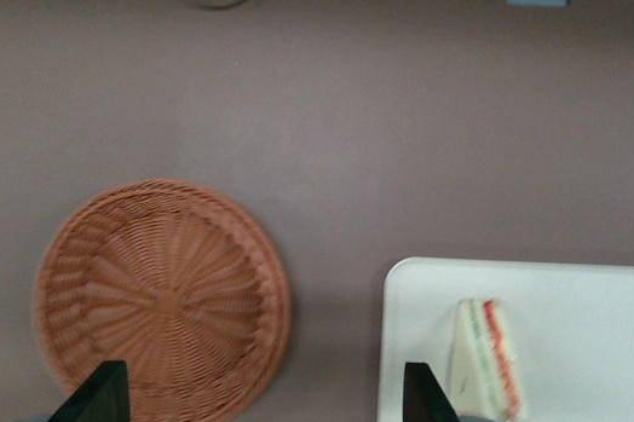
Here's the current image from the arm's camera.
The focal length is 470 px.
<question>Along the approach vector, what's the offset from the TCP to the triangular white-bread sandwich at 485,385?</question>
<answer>305 mm</answer>
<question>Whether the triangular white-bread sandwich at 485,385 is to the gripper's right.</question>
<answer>Yep</answer>
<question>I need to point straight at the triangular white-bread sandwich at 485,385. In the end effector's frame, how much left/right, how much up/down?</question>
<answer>206 mm right; 177 mm down</answer>
